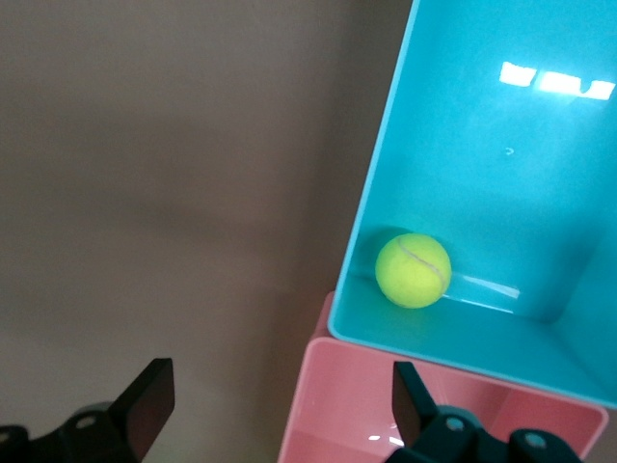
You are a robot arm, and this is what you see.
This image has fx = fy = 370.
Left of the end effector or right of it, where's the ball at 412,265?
right
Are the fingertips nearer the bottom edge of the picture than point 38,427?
no
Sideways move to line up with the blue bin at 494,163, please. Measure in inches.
7.5 inches right
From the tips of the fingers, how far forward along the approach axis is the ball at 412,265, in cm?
about 17.6 centimeters
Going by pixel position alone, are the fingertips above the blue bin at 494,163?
no
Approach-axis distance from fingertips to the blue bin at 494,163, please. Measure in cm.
about 20.7 centimeters
